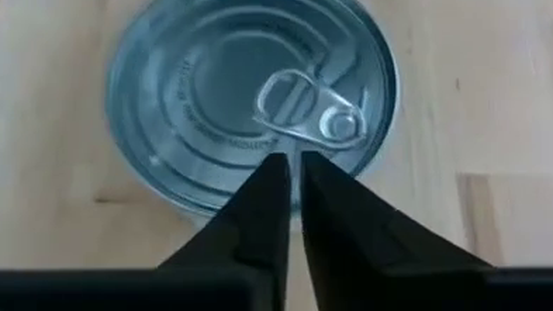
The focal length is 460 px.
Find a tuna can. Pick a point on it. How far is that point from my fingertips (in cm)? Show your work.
Where the fingertips would meet: at (304, 177), depth ≈ 10.9 cm
Tuna can: at (253, 66), depth ≈ 14.1 cm
Ahead = object depth - fingertip depth = 14.1 - 10.9 = 3.2 cm
Right of the fingertips ≈ -1.2 cm
Down from the fingertips ≈ -2.8 cm
Distance = √(ahead² + right² + down²) = √(3.2² + (-1.2)² + (-2.8)²) = 4.4 cm
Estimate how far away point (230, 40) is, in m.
0.143
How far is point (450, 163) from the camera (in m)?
0.156
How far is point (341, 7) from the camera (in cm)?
14.2
